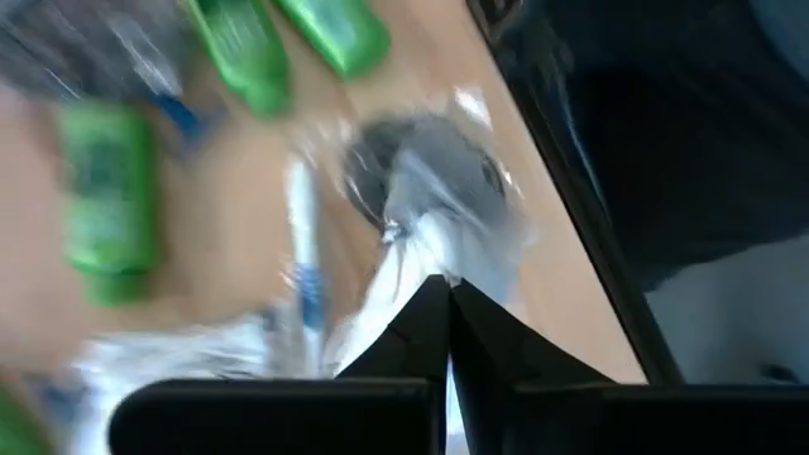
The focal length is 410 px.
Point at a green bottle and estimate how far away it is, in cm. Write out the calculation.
Location: (110, 166)
Edge pixels: (105, 104), (115, 304)
Apparent size = sqrt((115 - 105)**2 + (304 - 104)**2) = 200 px
Actual size ~ 9.5 cm
Depth = focal length * actual size / apparent size = 410 * 9.5 / 200 = 19.5 cm
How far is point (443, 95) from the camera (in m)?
0.24
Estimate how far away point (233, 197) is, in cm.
21.8
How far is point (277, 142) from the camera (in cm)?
22.4
